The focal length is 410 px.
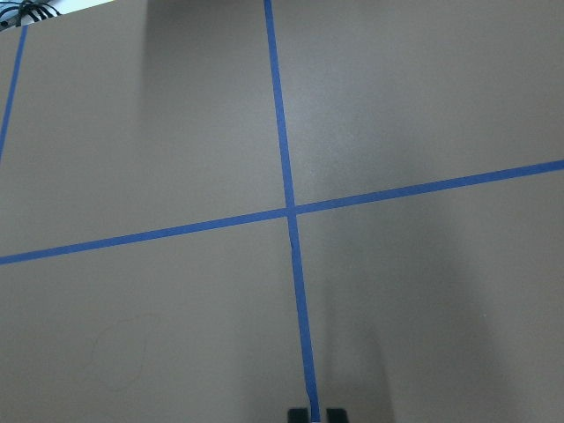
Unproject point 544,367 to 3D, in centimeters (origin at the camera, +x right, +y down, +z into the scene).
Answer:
(22.1, 13.4, 34.4)

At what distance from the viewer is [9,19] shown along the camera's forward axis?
31.72 inches

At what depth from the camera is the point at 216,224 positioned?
0.457 meters

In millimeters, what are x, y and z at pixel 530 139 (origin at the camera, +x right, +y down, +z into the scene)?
(255, -73, 418)

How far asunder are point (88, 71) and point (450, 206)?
0.522m

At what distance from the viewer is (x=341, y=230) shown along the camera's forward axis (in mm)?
424

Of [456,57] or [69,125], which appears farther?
[69,125]

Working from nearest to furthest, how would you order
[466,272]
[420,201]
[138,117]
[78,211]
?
[466,272] → [420,201] → [78,211] → [138,117]

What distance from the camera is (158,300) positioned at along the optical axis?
17.27 inches

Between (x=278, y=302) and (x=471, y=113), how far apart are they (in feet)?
0.952

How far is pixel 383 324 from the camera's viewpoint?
38.3cm

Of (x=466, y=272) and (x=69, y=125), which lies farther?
(x=69, y=125)

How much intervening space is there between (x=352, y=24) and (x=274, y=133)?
18.0 cm

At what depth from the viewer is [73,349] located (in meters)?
0.438

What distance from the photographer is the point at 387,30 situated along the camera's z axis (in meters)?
0.505

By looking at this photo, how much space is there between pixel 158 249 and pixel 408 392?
0.295m

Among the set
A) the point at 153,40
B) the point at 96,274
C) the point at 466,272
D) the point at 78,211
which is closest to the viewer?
the point at 466,272

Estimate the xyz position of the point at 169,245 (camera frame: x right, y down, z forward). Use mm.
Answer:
(-128, 40, 460)

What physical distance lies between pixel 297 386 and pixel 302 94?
12.86 inches

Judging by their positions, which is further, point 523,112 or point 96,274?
point 96,274

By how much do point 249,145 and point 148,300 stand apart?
0.208 m

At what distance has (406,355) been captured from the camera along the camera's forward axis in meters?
0.369

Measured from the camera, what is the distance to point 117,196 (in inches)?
19.62
